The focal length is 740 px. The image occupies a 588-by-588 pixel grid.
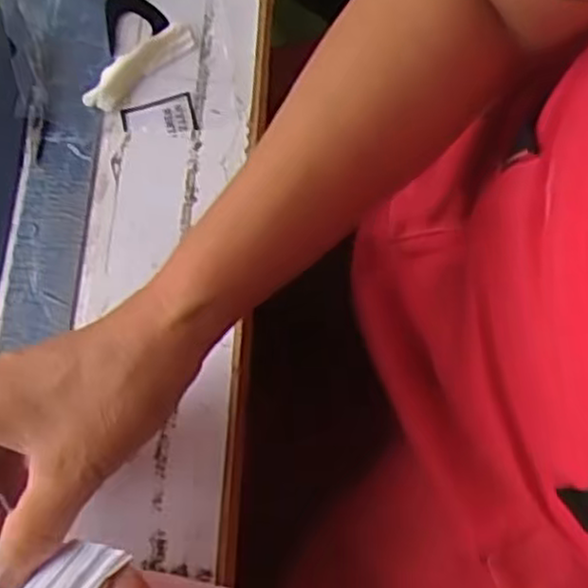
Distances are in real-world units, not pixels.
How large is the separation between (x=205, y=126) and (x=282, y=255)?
0.447 feet

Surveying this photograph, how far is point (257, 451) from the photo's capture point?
17.89 inches

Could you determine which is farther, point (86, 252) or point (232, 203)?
point (86, 252)

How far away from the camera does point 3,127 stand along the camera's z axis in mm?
442

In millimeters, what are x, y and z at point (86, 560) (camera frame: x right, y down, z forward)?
(-80, 103, 296)

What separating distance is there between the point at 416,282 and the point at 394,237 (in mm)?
33

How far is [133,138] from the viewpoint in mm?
437

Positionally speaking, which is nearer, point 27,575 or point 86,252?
point 27,575

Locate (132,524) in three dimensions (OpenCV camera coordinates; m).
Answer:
(-0.079, 0.114, 0.375)

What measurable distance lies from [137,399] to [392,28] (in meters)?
0.19

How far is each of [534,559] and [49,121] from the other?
0.36 meters

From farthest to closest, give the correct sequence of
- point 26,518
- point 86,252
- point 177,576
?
point 86,252 → point 177,576 → point 26,518

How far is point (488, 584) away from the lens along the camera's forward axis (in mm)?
363

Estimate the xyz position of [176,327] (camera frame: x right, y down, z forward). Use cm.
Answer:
(-4.7, 1.3, 30.4)

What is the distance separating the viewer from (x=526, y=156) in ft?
1.13

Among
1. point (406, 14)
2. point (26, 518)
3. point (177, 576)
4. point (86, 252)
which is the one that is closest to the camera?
point (26, 518)

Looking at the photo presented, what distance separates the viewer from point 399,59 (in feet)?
1.08

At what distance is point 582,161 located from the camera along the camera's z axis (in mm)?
309

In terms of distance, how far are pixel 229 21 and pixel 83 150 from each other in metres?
0.12

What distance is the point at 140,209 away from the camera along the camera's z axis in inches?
16.74

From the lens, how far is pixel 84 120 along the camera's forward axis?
44.1cm

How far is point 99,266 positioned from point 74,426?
14.1 centimetres
